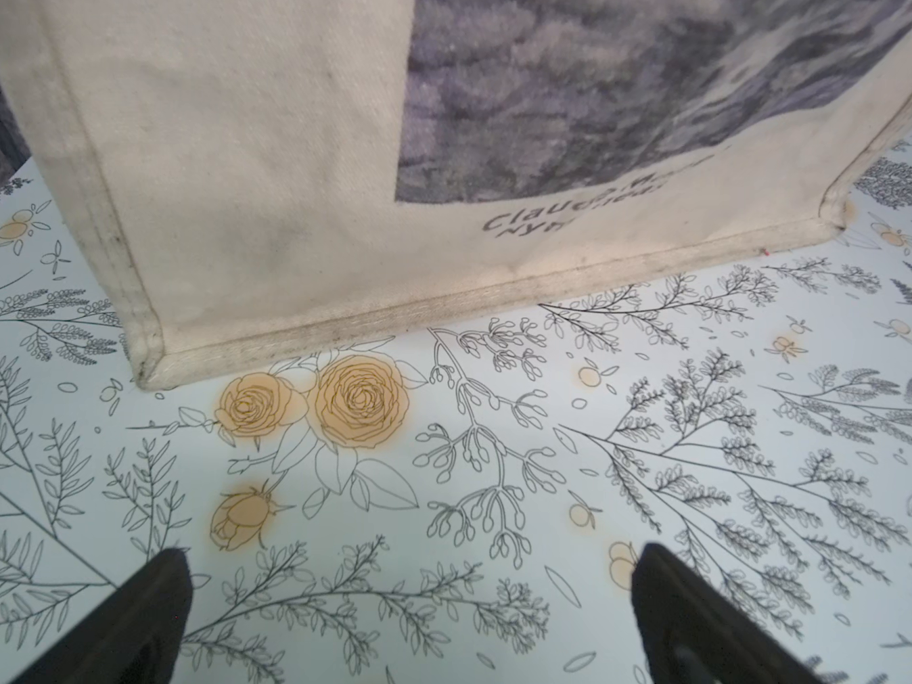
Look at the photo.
Question: how far sideways is the canvas tote bag located at (240,118) from the tool tip
Tell me briefly.
Answer: I'd say 4.1 cm left.

Question: How far away along the pointing direction is the canvas tote bag located at (240,118) from the gripper fingertips? Tell me briefly.
Answer: The canvas tote bag located at (240,118): 6.1 cm.

Question: Looking at this wrist-camera photo, should the end effector go up or down to be pointed right at the canvas tote bag located at (240,118)? Tell me briefly.
Answer: Head up to aim at the canvas tote bag located at (240,118).

